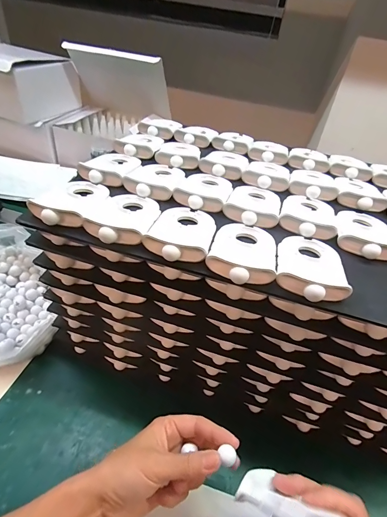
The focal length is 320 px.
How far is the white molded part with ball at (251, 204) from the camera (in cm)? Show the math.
Opposite edges: (223, 205), (279, 219)
Physical size ≈ 6.3 cm
Size in pixels = √((279 − 223)² + (219 − 205)²) = 58 px
Distance from the camera = focal length × physical size / size in pixels = 320 × 6.3 / 58 = 34.8 cm
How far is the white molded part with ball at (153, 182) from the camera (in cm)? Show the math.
Opposite edges: (126, 175), (177, 186)
Physical size ≈ 6.1 cm
Size in pixels = √((177 − 126)² + (186 − 175)²) = 52 px
Distance from the camera = focal length × physical size / size in pixels = 320 × 6.1 / 52 = 37.5 cm
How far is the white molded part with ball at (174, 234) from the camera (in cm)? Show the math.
Opposite edges: (144, 235), (214, 235)
Physical size ≈ 6.6 cm
Size in pixels = 214 − 144 = 70 px
Distance from the camera = focal length × physical size / size in pixels = 320 × 6.6 / 70 = 30.2 cm
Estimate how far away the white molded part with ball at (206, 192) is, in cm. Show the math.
Opposite edges: (173, 192), (231, 192)
Physical size ≈ 6.8 cm
Size in pixels = 231 − 173 = 58 px
Distance from the camera = focal length × physical size / size in pixels = 320 × 6.8 / 58 = 37.5 cm
